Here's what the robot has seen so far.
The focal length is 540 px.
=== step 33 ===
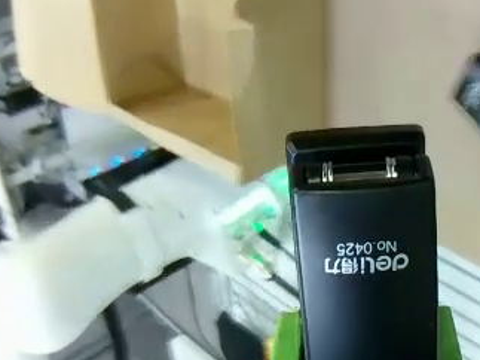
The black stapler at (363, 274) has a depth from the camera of 99 mm.
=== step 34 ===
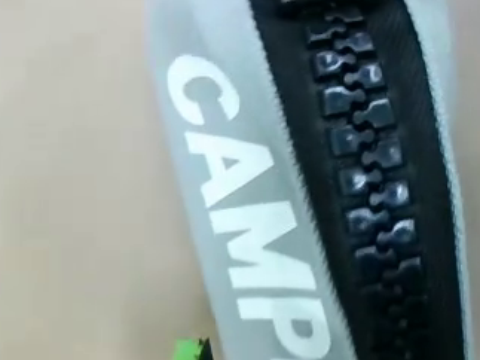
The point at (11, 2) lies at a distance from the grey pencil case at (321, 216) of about 163 mm.
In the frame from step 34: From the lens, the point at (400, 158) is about 106 mm away.
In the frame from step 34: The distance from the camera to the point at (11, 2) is 200 mm.
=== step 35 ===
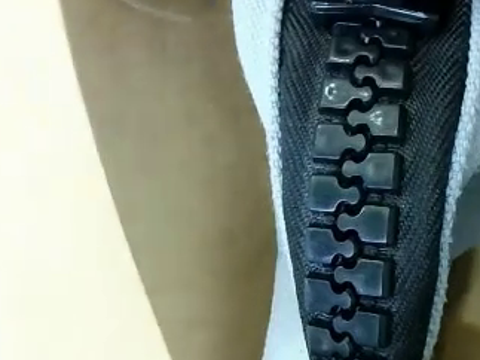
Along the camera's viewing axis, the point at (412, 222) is 74 mm out.
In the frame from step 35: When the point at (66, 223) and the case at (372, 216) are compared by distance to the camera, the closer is the case at (372, 216).
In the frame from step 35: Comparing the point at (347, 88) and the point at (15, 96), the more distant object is the point at (15, 96).
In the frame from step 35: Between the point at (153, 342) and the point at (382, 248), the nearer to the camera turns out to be the point at (382, 248).
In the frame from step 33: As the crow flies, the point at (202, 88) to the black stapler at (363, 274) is 416 mm.
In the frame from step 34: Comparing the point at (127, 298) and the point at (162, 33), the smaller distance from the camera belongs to the point at (162, 33).
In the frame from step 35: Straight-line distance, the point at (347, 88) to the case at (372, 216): 19 mm.
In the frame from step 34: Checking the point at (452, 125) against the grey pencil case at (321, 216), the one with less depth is the grey pencil case at (321, 216).
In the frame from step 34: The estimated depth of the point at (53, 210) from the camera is 211 mm.
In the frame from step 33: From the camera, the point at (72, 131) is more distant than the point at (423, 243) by 2062 mm.
